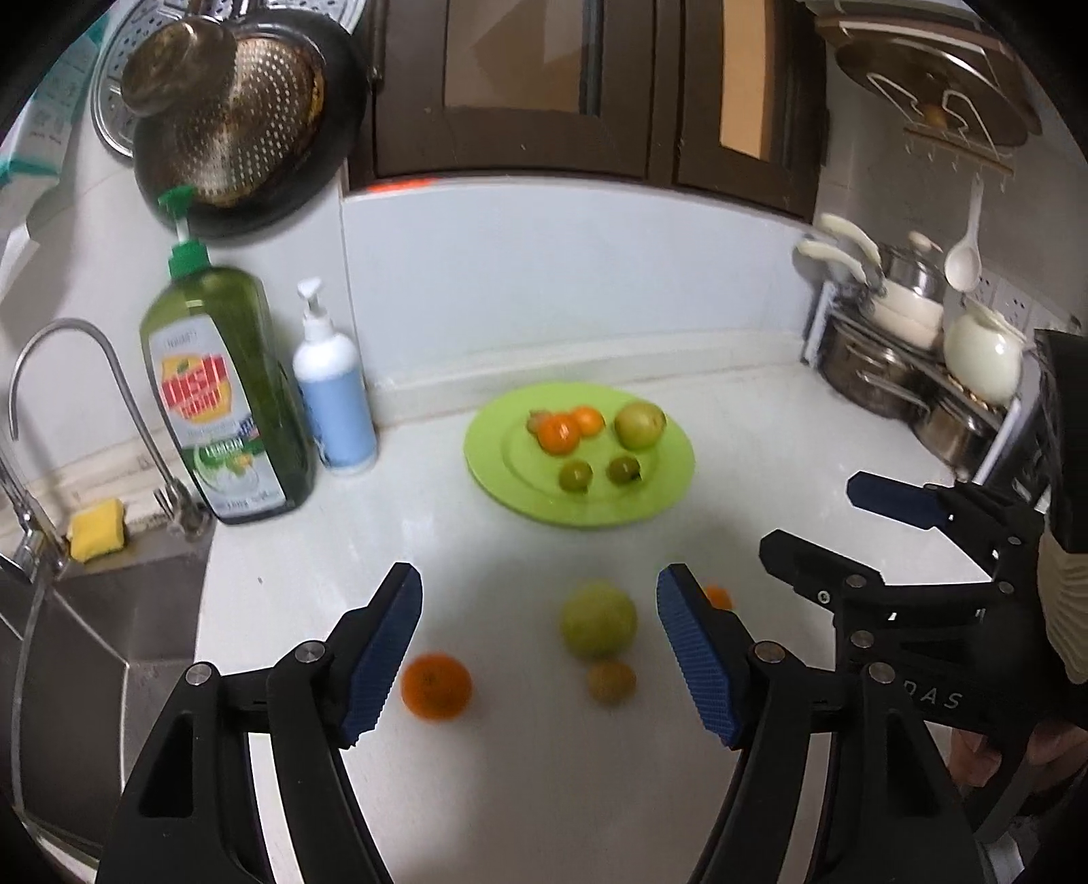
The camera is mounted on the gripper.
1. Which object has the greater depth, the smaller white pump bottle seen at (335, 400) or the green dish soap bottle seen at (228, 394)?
smaller white pump bottle
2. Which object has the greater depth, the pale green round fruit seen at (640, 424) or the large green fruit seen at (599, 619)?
pale green round fruit
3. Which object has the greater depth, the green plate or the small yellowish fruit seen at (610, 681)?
green plate
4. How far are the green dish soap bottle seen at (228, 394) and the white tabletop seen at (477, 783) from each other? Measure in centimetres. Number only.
30.7
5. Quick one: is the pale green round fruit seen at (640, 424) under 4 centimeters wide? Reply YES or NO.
NO
